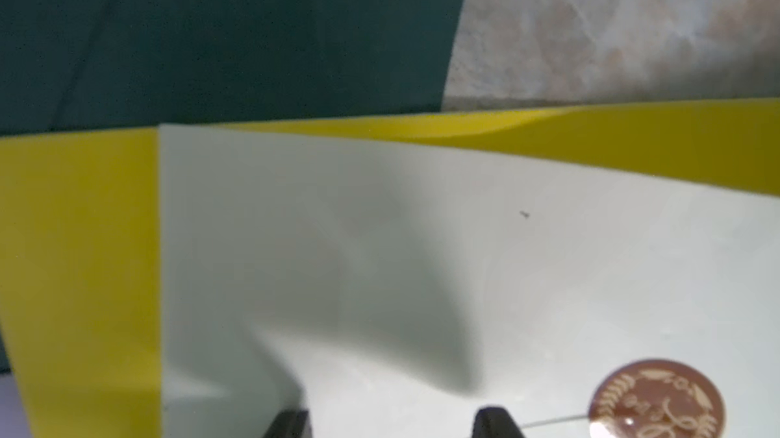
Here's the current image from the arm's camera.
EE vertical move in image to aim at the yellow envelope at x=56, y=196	Up
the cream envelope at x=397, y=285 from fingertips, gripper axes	Right: 0 centimetres, up: 2 centimetres, forward: 2 centimetres
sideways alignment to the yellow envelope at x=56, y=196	Left: 6 centimetres
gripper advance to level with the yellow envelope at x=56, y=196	1 centimetre
